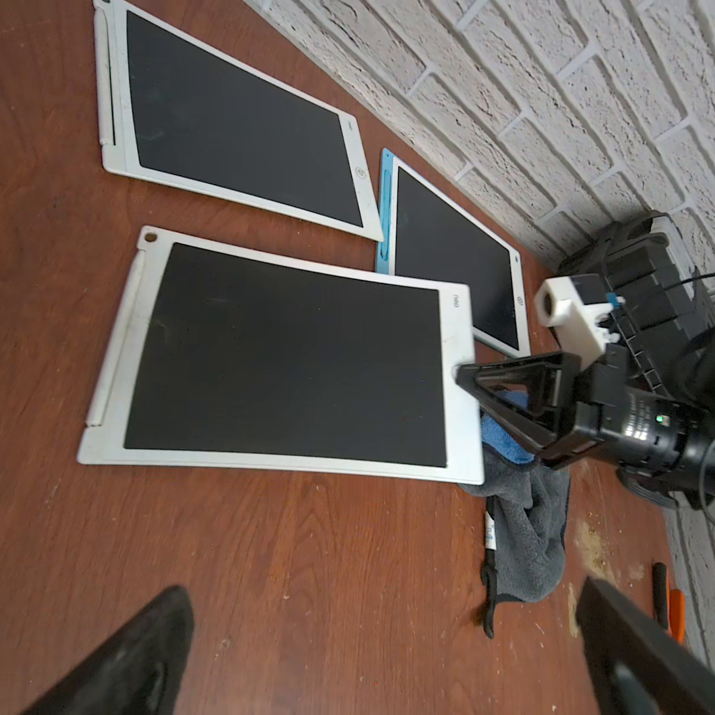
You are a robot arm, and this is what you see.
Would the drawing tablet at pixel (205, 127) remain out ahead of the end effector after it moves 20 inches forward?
No.

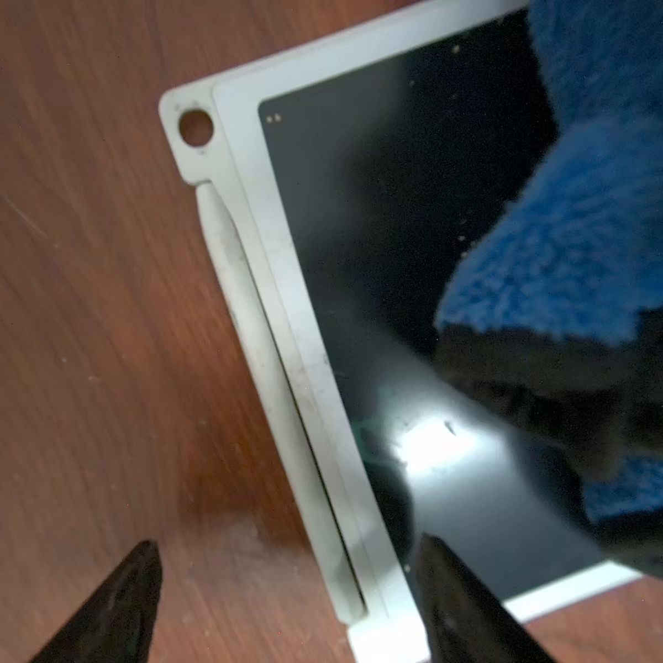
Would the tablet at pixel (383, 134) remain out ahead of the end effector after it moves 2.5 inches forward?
No.

